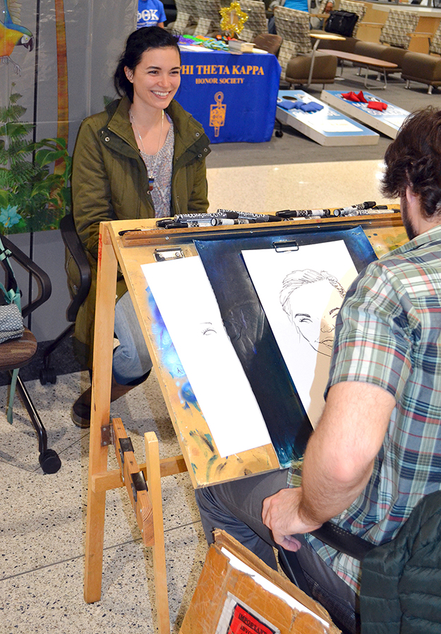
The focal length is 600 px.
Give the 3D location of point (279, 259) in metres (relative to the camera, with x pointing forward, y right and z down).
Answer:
(1.50, 0.15, -0.14)

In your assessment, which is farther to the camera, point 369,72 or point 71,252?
point 369,72

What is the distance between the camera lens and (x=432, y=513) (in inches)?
32.3

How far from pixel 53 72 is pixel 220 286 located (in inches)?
52.4

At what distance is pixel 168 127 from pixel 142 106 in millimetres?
138

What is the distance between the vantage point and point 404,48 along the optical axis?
1032 cm

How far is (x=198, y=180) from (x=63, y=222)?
529 millimetres

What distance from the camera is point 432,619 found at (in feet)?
2.70

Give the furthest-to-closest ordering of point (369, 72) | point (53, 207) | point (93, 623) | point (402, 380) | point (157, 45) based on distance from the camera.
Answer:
point (369, 72)
point (53, 207)
point (157, 45)
point (93, 623)
point (402, 380)

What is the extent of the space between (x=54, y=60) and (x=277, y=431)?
1683 mm

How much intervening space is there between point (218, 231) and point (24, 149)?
1.17 m

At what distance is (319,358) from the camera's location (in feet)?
4.68

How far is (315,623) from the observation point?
0.96 m

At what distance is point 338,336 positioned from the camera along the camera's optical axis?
3.00 ft

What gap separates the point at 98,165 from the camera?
2.05 m

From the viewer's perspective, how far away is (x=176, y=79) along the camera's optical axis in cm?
212

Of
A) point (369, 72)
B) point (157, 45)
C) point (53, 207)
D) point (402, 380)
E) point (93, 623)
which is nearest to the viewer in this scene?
point (402, 380)

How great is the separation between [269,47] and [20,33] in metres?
5.63

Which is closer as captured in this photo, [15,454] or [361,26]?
[15,454]

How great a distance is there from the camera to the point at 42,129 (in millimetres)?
2291

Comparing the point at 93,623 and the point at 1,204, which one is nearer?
the point at 93,623

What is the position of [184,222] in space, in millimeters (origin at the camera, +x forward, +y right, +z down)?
(1448, -87, -227)

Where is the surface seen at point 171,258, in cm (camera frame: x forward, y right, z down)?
(140, -11, -14)
